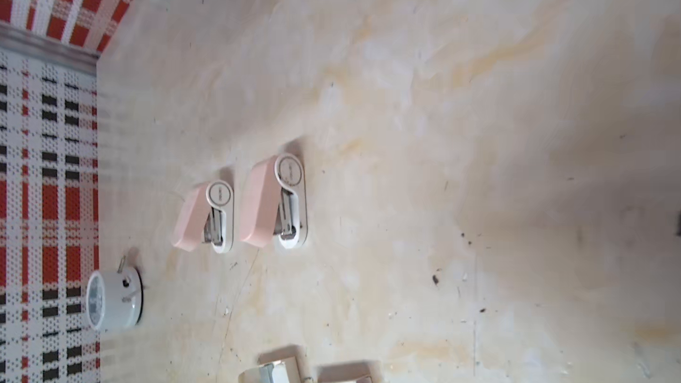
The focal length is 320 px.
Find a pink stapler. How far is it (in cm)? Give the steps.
Position in the image: (272, 214)
Endpoints: (242, 199), (305, 201)
Size in the image = √((305 - 242)² + (201 - 199)²) = 63 px
Real size ≈ 4.5 cm
Distance from the camera = focal length × real size / size in the image = 320 × 4.5 / 63 = 22.9 cm
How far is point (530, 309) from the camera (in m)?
0.149
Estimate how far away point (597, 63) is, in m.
0.134
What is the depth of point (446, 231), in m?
0.175
